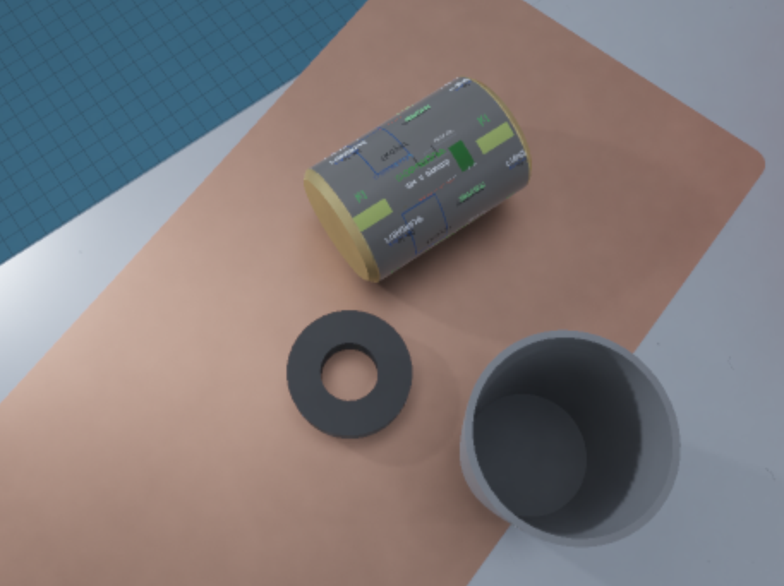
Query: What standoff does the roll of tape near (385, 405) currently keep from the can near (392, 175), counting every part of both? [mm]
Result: 17
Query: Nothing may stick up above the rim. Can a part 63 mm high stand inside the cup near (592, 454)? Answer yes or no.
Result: yes
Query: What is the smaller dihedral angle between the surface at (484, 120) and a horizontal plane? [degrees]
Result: 6
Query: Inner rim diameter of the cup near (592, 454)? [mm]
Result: 85
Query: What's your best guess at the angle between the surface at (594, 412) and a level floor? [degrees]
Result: 85
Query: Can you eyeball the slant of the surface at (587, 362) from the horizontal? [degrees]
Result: 85
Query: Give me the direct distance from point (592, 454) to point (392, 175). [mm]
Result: 185
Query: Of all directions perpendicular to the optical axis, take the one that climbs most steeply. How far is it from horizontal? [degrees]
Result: 15
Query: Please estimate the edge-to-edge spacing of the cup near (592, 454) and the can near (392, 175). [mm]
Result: 79
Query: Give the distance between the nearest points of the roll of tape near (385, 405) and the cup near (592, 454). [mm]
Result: 33
